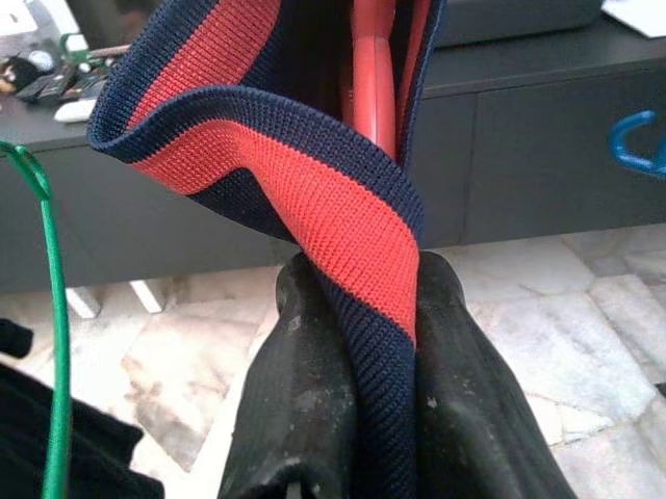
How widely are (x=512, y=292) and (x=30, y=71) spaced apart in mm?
1174

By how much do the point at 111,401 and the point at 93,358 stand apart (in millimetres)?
150

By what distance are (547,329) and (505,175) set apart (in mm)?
420

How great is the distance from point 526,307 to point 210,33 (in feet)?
3.40

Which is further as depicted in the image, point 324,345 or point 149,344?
point 149,344

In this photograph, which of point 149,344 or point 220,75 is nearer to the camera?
point 220,75

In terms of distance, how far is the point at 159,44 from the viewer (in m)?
0.07

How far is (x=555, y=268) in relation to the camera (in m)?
1.06

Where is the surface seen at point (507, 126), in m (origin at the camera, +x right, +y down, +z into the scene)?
(0.265, -0.195, 0.649)

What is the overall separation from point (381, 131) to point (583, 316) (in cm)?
104.2

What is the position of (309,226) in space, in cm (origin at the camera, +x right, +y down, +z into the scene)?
(-0.4, -0.4, 6.1)

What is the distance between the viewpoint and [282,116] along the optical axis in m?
0.06

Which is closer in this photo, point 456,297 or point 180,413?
point 456,297

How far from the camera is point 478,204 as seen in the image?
2.487 feet

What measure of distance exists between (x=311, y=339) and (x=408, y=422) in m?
0.02

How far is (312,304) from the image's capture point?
6.7cm

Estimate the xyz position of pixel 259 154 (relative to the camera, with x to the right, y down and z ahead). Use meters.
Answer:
(-0.012, -0.015, 0.064)

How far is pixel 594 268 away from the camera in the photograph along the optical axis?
104.5 cm

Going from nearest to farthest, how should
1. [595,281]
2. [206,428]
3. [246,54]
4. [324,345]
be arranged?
[324,345], [246,54], [206,428], [595,281]

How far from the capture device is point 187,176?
0.08 meters

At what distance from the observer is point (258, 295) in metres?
1.11

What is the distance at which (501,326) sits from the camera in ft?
3.12

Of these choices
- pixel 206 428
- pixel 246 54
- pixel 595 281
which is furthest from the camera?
pixel 595 281
